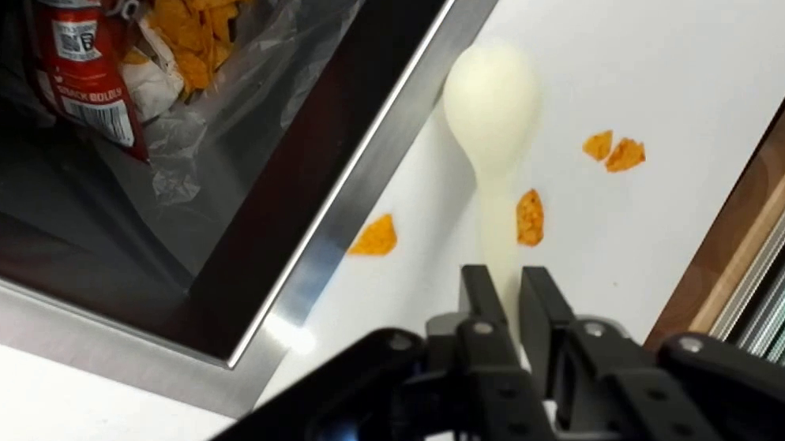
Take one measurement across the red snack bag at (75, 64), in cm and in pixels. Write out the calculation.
Real size: about 4.8 cm
Opposite edges: (45, 73), (117, 52)
Size in pixels = sqrt((117 - 45)^2 + (73 - 52)^2) = 75 px
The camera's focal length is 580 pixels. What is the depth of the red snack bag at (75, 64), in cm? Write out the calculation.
Distance from the camera = focal length * real size / size in pixels = 580 * 4.8 / 75 = 37.1 cm
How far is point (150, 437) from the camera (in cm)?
20.2
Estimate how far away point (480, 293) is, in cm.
14.9
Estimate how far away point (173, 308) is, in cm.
23.1
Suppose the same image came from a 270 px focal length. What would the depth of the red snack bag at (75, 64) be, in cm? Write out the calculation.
Distance from the camera = focal length * real size / size in pixels = 270 * 4.8 / 75 = 17.3 cm
